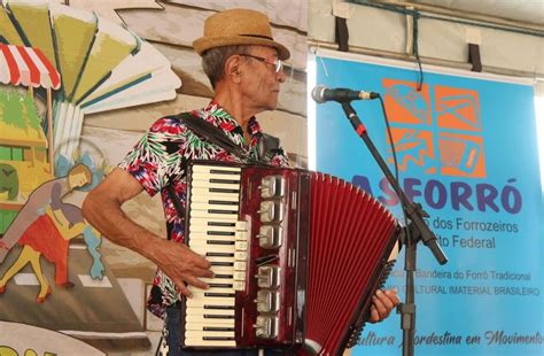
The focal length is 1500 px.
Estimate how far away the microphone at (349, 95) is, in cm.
448.4
